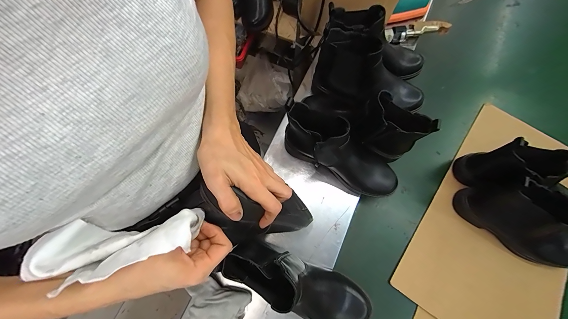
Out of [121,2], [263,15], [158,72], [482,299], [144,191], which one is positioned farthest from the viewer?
[263,15]

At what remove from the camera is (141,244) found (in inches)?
8.71

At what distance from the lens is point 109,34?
0.148 metres

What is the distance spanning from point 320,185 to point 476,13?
0.758 metres

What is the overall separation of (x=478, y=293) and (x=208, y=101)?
0.643m

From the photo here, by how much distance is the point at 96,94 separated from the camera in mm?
151

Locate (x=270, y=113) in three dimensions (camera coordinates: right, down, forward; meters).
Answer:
(-0.058, -0.197, 1.018)

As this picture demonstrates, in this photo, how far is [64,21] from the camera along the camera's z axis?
0.440 feet

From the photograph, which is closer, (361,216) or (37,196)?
(37,196)

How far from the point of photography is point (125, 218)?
0.260 m

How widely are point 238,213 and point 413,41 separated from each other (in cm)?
68.8

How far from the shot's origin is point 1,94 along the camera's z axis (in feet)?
0.420

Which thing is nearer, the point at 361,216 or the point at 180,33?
the point at 180,33

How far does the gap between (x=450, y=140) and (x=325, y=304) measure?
47.9 cm

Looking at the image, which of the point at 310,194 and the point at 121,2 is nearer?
the point at 121,2

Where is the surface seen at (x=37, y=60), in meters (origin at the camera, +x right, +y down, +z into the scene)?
(-0.137, -0.055, 0.133)

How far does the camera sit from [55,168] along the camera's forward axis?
0.489ft

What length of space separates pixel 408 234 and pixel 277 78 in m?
0.679

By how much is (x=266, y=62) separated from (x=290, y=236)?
0.658m

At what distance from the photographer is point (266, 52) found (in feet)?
2.929

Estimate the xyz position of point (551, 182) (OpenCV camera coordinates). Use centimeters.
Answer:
(46.5, 3.9, 41.6)

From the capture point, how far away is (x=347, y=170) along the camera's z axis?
0.478 m

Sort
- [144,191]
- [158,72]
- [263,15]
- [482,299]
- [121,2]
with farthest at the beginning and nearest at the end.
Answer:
[263,15], [482,299], [144,191], [158,72], [121,2]
